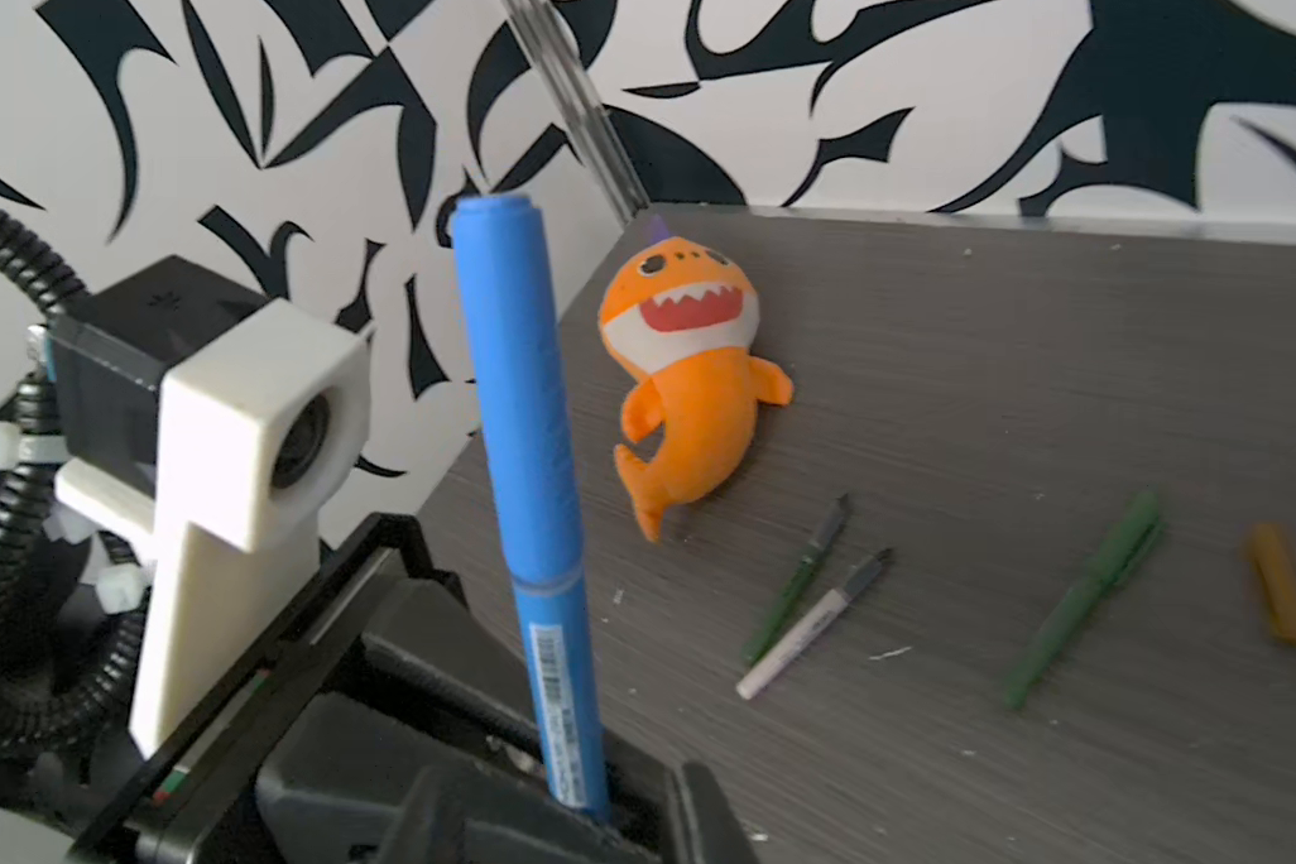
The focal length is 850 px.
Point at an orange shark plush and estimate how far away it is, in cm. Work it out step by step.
Location: (677, 317)
Opposite edges: (636, 257), (724, 477)
Size in the image = √((724 − 636)² + (477 − 257)²) = 237 px
Physical size ≈ 17.2 cm
Distance from the camera = focal length × physical size ÷ size in the image = 850 × 17.2 ÷ 237 = 61.7 cm
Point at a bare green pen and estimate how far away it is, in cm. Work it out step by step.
Location: (820, 543)
Opposite edges: (749, 665), (848, 499)
Size in the image = √((848 − 749)² + (665 − 499)²) = 193 px
Physical size ≈ 11.8 cm
Distance from the camera = focal length × physical size ÷ size in the image = 850 × 11.8 ÷ 193 = 52.0 cm
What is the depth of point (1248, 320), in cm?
50.8
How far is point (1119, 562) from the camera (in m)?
0.443
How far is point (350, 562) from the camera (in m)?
0.212
